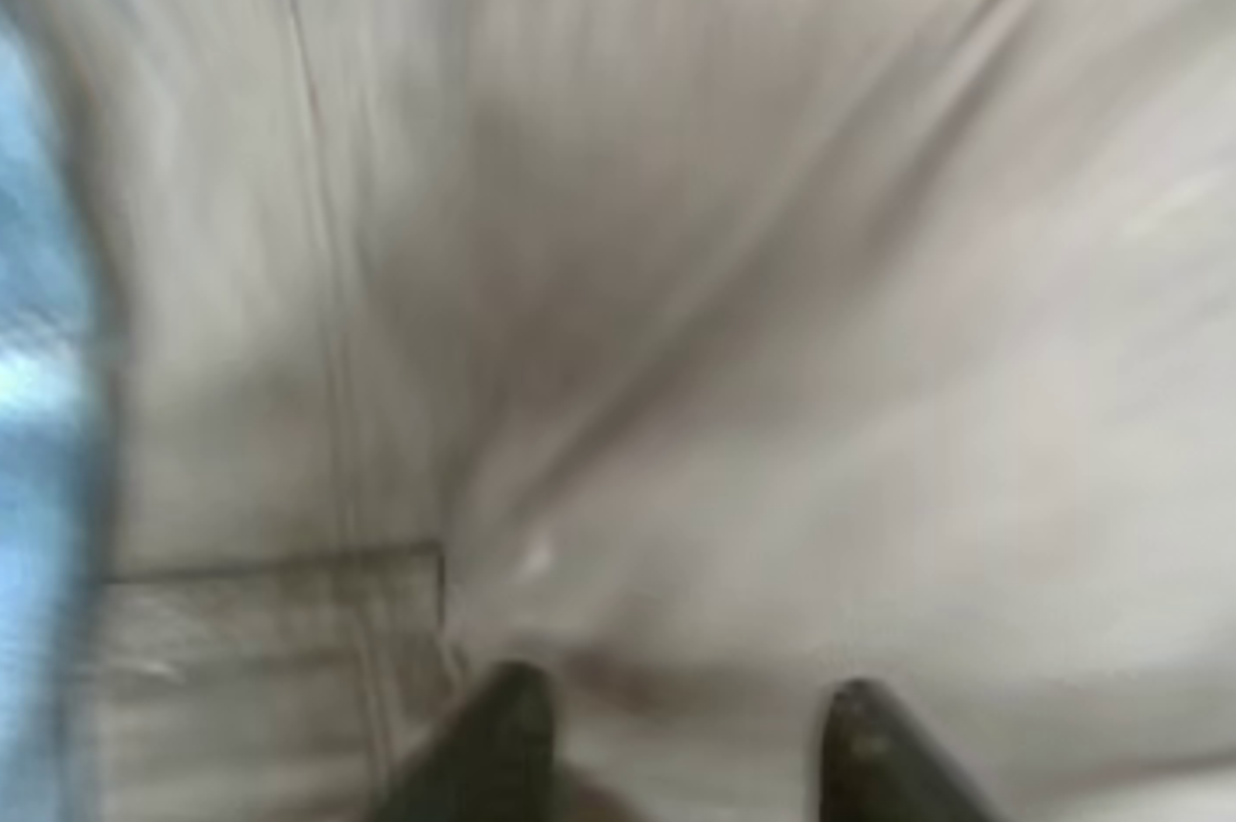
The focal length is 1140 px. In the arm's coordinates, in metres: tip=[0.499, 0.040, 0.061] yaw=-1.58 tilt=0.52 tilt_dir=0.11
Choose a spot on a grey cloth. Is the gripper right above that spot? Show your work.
Grey cloth: at (1041, 215)
Spot straight below the gripper: (717, 587)
Gap right in the image ≈ 0.045 m
Gap up in the image ≈ 0.052 m
Image right, in the arm's axes = (cos(yaw), sin(yaw)) = (cos(-1.58), sin(-1.58)) = (-0.009, -1.000)
Image up, in the arm's axes = (-sin(yaw), cos(yaw)) = (1.000, -0.009)
Move = gap right · image right + gap up · image up = 0.045 · (-0.009, -1.000) + 0.052 · (1.000, -0.009) = (0.052, -0.045) m
New position = tip + move = (0.499, 0.040) + (0.052, -0.045) = (0.551, -0.005) m
Distance to move = √(0.052² + (-0.045)²) = 0.069 m
Lined up (within 0.02 m)? 0.069 ≥ 0.02, so no
